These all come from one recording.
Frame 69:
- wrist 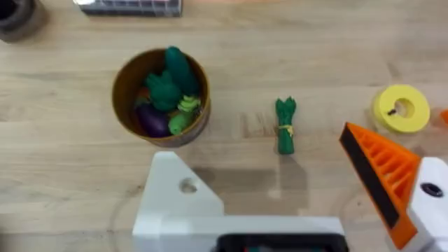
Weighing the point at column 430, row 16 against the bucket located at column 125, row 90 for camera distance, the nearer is the bucket located at column 125, row 90.
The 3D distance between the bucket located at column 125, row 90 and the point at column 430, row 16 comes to 24.6 in.
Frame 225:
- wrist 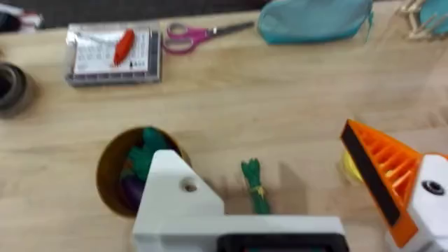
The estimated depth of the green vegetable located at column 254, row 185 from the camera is 18.1 in.
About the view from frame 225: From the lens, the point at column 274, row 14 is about 20.2 in away.
